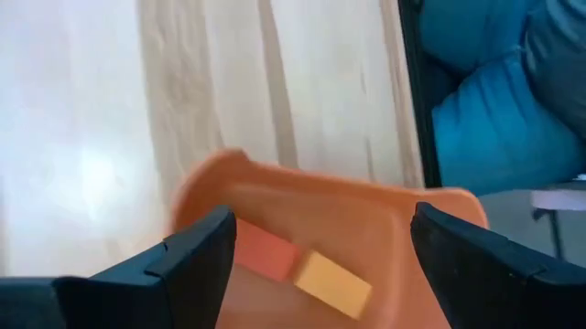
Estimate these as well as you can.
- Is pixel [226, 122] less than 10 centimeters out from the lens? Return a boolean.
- false
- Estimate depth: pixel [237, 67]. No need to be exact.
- around 23 centimeters
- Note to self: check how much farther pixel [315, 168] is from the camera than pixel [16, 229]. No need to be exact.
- around 7 centimeters
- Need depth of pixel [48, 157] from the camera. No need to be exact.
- around 18 centimeters
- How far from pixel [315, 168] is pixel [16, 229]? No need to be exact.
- around 20 centimeters
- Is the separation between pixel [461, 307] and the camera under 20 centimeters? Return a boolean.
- true
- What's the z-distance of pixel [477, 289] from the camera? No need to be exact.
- around 7 centimeters
